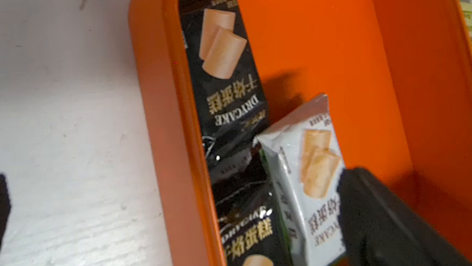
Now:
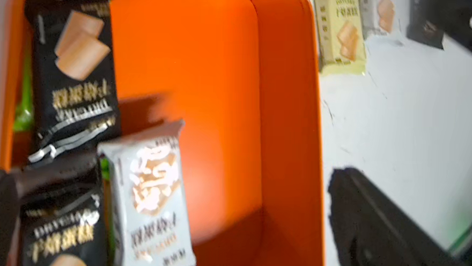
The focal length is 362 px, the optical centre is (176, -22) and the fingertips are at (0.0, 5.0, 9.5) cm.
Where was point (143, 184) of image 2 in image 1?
[307, 168]
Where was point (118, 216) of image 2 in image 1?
[289, 205]
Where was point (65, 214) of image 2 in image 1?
[245, 215]
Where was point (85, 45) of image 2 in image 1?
[224, 42]
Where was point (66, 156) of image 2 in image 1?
[227, 155]
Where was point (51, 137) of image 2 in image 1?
[214, 143]
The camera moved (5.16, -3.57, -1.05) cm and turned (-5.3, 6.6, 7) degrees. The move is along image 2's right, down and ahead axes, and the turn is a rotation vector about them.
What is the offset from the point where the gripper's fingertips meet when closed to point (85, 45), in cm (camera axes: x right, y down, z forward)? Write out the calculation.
Same point in image 1: (224, 42)
Lens distortion: small
Corrected for the turn = (224, 42) rotated by (5.3, -6.6, -7) degrees = (187, 4)
Disparity in x = 187 − 85 = 102 px
Pixels from centre = 187 − 176 = 11 px
Depth = (focal length × move right − pixels from centre × move ahead) / disparity = (362 × 5.16 − 11 × (-1.05)) / 102 = (1867.92 − (-11.55)) / 102 = 1879.47 / 102 = 18.4 cm
Right of the camera ≈ -4.6 cm
Down from the camera ≈ 3.2 cm
From the fingertips = (right, down, depth) − fingertips = (-4.6, 3.2, 18.4) − (0.0, 5.0, 9.5) = (-4.6, -1.8, 8.9) cm
Between the fingers? no
